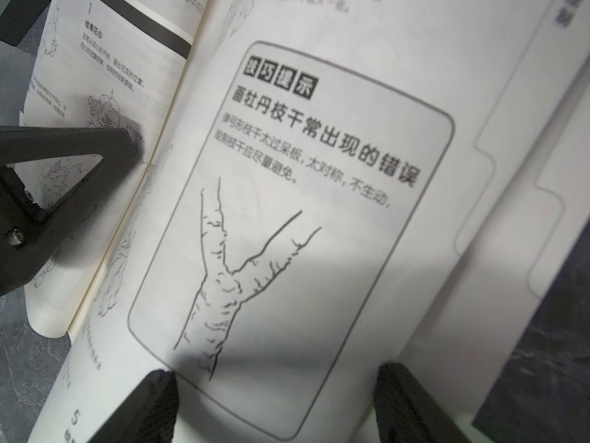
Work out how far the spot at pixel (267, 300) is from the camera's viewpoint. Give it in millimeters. It's 92 millimeters away.
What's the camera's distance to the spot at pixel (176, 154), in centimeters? Estimated at 11.1 centimeters.
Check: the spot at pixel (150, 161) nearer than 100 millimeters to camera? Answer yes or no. No
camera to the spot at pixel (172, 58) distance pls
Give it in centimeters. 16.3 centimeters, roughly.
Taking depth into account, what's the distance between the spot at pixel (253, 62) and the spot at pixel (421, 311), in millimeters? Roughly 81 millimeters in a straight line.
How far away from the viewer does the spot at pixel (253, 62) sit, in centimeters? I'd estimate 9.6 centimeters.
